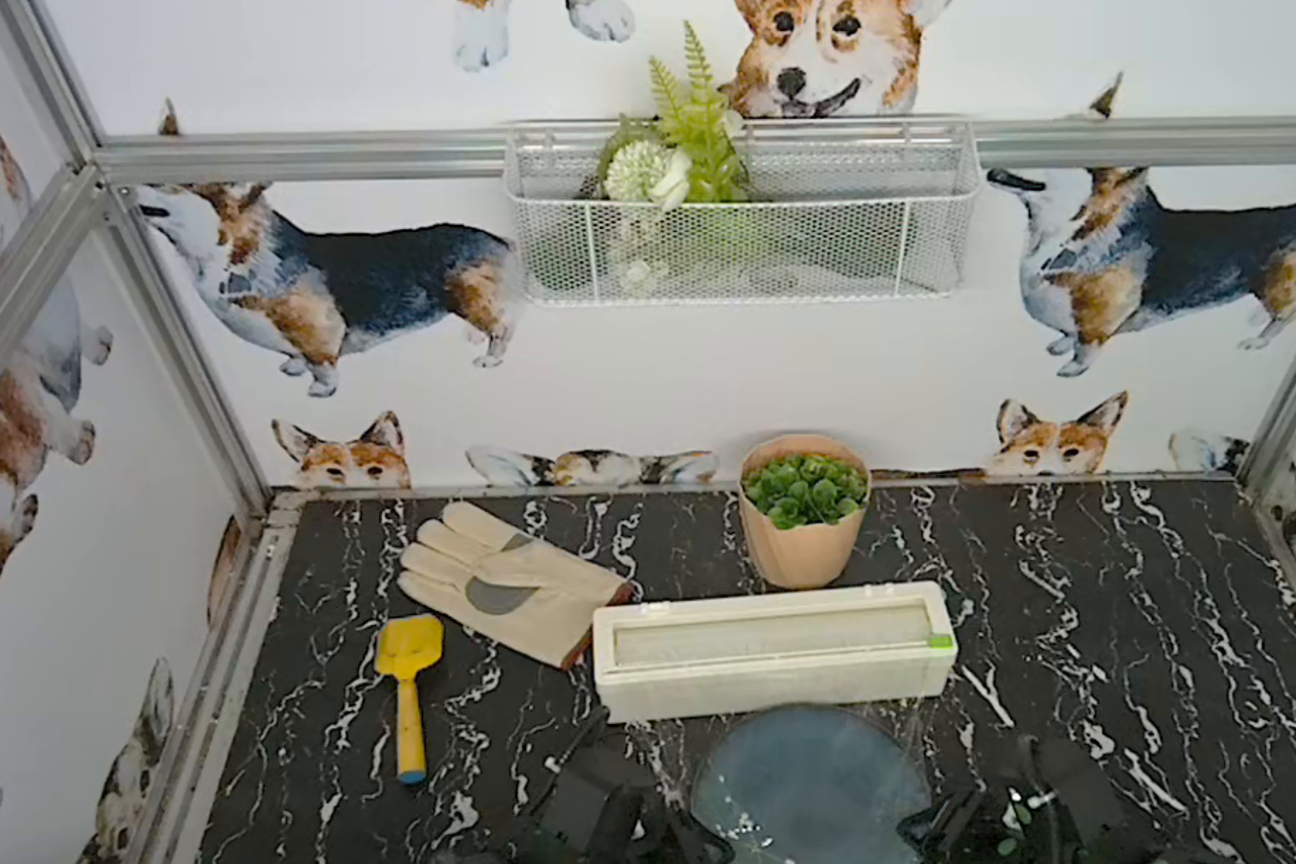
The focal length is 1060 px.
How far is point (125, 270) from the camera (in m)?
1.002
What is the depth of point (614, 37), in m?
0.890
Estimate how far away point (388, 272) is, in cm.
105.0
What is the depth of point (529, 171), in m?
0.937
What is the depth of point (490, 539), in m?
1.181
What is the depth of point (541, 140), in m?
0.927
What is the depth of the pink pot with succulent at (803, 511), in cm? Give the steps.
Opposite edges: (740, 511), (866, 511)
Real size ≈ 12.4 cm
Size in pixels = 866 - 740 = 126 px
Distance from the camera = focal length · real size / size in pixels = 1060 · 12.4 / 126 = 104.3 cm
